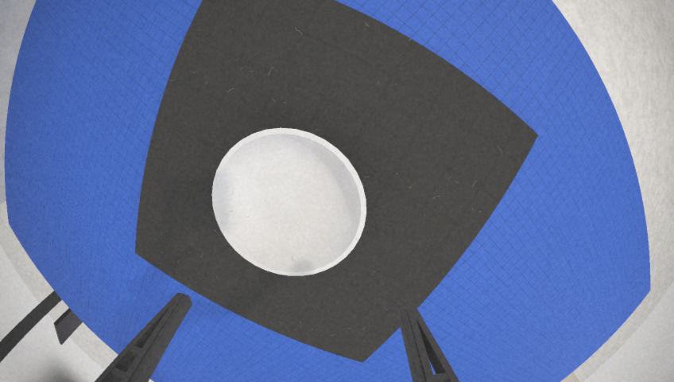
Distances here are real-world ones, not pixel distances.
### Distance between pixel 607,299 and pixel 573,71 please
315 mm.

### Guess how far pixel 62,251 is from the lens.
221 mm.

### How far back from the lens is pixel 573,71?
133 mm.

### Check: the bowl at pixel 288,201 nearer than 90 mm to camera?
Nope.

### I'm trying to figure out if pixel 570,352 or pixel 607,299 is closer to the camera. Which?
Pixel 607,299.

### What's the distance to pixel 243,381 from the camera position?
262 mm.

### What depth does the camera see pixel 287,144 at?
152 mm.

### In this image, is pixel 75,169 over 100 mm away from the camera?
Yep.

